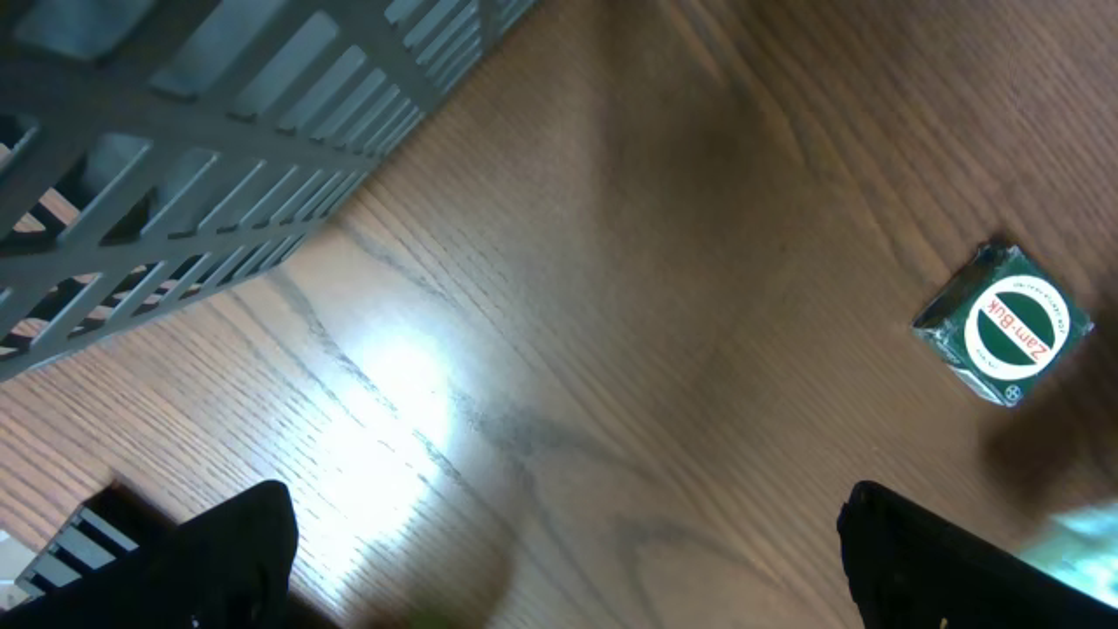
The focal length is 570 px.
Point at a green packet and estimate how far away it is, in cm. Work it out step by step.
Location: (1000, 324)
Endpoints: (954, 278), (1048, 369)
Apparent size = √((1048 − 954)² + (369 − 278)²) = 131 px
Actual size ≈ 6.8 cm
Distance = focal length × actual size ÷ apparent size = 570 × 6.8 ÷ 131 = 29.6 cm
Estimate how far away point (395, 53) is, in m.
0.161
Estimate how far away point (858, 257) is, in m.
0.312
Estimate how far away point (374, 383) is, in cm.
31.2
